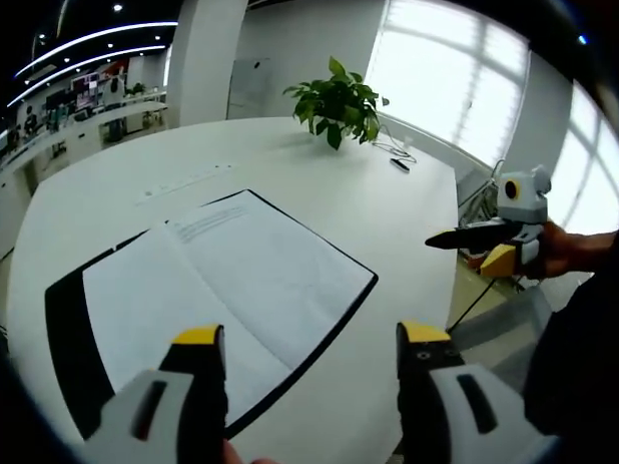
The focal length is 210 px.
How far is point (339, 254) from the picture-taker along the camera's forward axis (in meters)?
0.324

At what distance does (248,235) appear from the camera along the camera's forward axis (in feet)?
1.053

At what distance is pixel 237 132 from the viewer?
2.631 feet

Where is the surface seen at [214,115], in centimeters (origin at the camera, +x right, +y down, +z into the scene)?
(-132.2, -161.6, 241.2)

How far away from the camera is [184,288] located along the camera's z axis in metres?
0.224

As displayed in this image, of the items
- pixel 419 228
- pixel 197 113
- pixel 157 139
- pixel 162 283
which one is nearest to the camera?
pixel 162 283

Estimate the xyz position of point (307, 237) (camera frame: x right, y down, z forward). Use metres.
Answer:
(-0.002, 0.008, 0.344)

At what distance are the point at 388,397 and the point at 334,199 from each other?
16.13 inches

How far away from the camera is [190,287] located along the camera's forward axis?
8.94 inches

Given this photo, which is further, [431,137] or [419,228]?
[431,137]

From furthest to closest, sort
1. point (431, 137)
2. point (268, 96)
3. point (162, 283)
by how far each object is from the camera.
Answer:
point (268, 96) → point (431, 137) → point (162, 283)

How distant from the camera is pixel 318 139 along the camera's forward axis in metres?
0.921

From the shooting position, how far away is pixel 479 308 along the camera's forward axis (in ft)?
4.258

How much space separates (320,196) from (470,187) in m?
0.767

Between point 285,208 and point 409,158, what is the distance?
102.0 cm

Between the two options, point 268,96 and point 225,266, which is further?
point 268,96

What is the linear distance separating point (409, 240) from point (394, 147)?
3.414ft

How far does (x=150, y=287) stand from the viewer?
0.210 metres

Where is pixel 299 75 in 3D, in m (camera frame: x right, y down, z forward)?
(-0.126, -2.038, 2.210)

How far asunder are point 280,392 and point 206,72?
118.89 inches

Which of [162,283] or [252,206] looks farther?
[252,206]

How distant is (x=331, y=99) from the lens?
69.7 centimetres

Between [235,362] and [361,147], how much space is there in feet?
3.385
